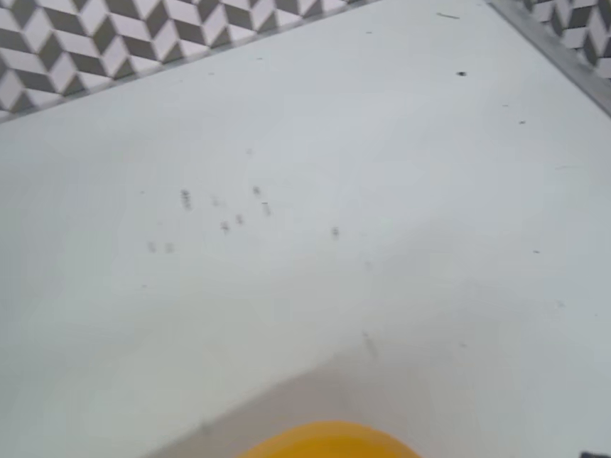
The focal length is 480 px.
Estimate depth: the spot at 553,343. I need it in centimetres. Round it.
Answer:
About 27 cm from the camera.
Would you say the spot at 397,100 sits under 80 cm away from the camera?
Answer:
Yes.
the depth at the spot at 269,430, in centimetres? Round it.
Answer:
25 cm, roughly.
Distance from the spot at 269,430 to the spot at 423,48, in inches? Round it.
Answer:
~13 in
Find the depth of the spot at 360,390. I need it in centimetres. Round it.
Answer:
26 cm.
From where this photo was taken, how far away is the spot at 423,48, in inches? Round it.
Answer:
About 17 in from the camera.
